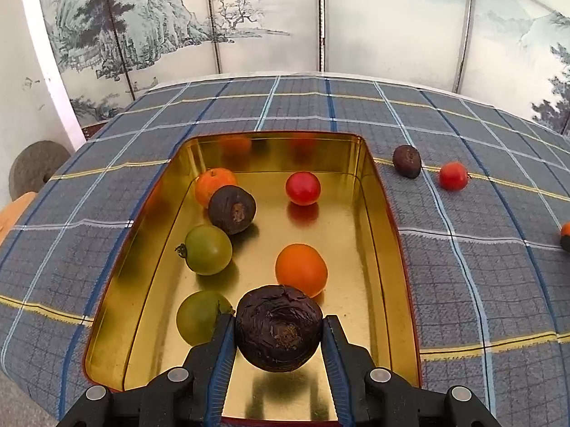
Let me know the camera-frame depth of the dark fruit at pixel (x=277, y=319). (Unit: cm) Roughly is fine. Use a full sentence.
The dark fruit at pixel (x=277, y=319) sits 11 cm from the camera.
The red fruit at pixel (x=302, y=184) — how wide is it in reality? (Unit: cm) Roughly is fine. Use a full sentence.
The span of the red fruit at pixel (x=302, y=184) from edge to edge is 3 cm.
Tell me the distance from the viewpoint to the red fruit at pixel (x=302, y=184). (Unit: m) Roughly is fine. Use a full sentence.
The distance between the lens and the red fruit at pixel (x=302, y=184) is 0.23 m.
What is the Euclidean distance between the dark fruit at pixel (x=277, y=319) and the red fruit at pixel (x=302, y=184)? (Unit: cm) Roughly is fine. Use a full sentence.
The distance from the dark fruit at pixel (x=277, y=319) to the red fruit at pixel (x=302, y=184) is 15 cm.
